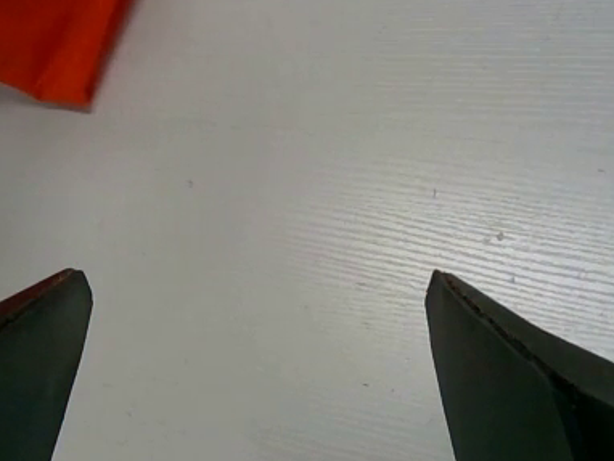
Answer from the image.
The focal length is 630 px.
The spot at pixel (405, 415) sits 32 cm from the camera.
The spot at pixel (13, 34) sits 42 cm from the camera.
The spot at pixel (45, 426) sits 12 cm from the camera.
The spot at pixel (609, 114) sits 32 cm from the camera.
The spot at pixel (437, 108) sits 35 cm from the camera.
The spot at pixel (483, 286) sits 32 cm from the camera.
